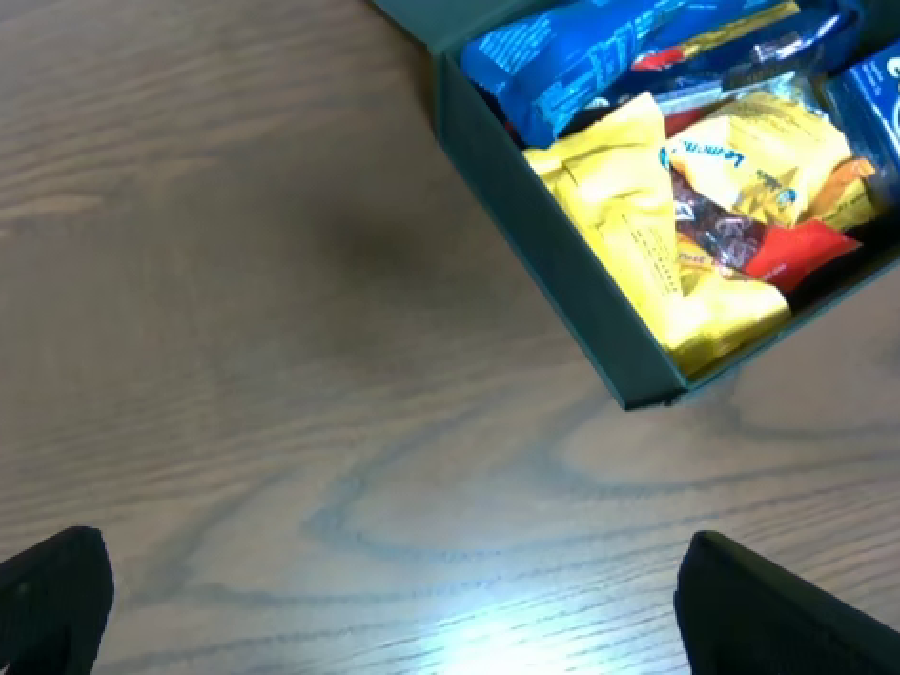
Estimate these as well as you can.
Input: Across and up/down, how far is the yellow packet at 757,155 from where the TCP is pointing in inches?
Output: right: 6.3, up: 1.1
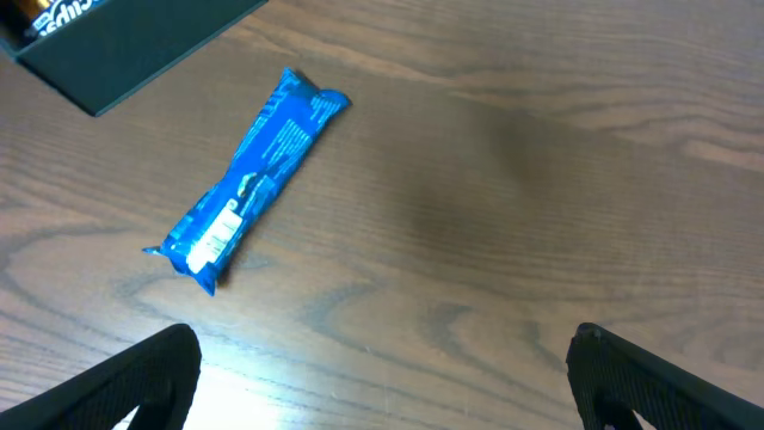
Input: Across and up/down, how far is the blue packet at 299,111 from where the TCP is pointing in inches?
Output: left: 2.4, up: 0.8
